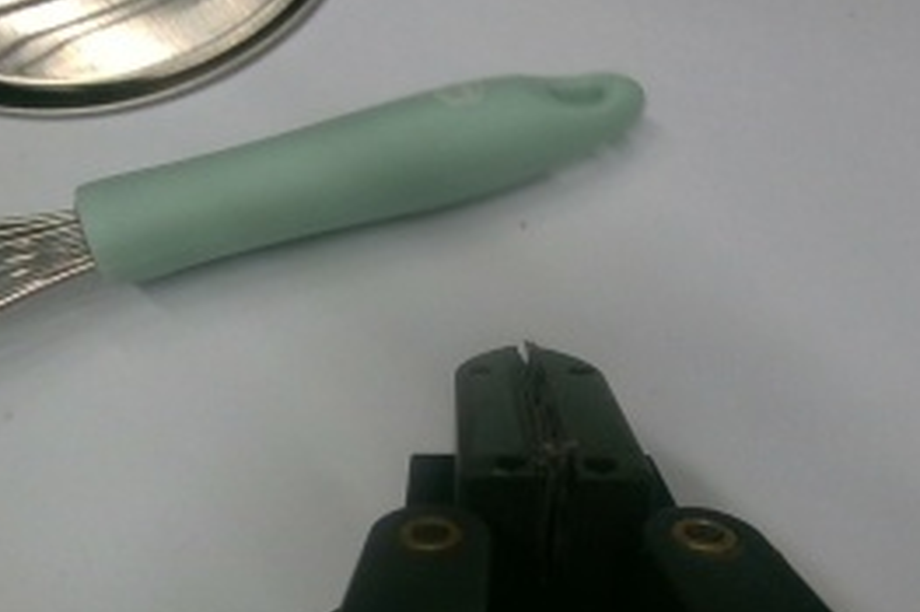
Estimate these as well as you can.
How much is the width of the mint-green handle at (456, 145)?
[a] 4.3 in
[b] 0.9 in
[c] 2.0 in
b
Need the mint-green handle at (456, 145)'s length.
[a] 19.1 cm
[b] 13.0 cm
b
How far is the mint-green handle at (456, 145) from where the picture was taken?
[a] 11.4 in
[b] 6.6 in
b
